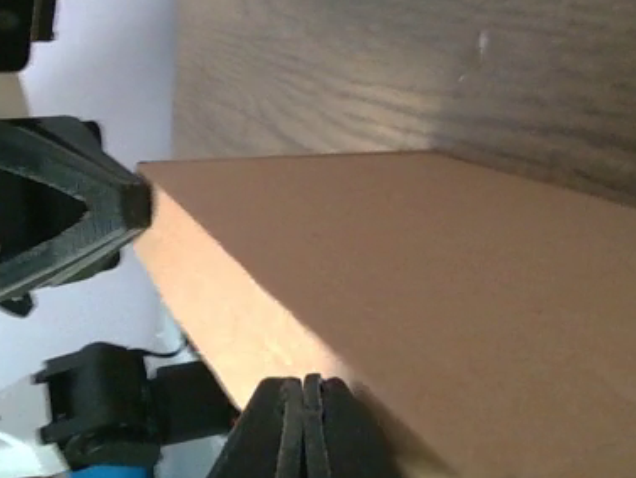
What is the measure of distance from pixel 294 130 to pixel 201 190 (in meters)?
0.240

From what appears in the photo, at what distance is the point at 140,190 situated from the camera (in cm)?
20.7

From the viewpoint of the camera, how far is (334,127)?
376 millimetres

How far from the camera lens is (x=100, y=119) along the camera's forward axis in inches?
29.52

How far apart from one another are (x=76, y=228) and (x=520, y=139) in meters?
0.161

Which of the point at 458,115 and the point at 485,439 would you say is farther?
the point at 458,115

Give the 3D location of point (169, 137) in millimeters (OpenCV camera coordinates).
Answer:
(-182, -124, 794)

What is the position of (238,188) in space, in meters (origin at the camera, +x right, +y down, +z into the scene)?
(-0.024, -0.015, 0.197)

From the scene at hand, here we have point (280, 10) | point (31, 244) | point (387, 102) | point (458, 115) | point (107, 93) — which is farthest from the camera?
point (107, 93)

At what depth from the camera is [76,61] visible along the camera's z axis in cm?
71.5

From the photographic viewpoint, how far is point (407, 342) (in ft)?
0.345

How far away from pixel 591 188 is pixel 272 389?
165 millimetres

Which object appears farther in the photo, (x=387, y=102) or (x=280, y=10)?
(x=280, y=10)

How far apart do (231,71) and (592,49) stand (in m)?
0.362

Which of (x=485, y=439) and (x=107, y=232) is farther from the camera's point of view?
(x=107, y=232)

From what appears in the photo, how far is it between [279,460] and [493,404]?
32 millimetres

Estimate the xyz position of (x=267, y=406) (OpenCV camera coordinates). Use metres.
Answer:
(-0.006, 0.021, 0.084)

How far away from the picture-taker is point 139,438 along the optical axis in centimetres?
50.5

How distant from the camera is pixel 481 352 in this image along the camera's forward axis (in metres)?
0.103

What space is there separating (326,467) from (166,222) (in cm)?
13.2

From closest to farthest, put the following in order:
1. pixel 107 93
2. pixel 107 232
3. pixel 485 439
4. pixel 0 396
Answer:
1. pixel 485 439
2. pixel 107 232
3. pixel 0 396
4. pixel 107 93

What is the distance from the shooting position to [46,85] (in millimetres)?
710

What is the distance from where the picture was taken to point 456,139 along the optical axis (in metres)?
0.279
